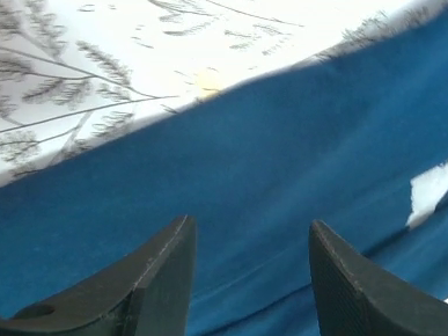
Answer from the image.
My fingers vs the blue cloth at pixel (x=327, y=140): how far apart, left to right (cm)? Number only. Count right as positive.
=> 3.9
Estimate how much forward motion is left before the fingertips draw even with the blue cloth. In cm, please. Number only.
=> 7.9
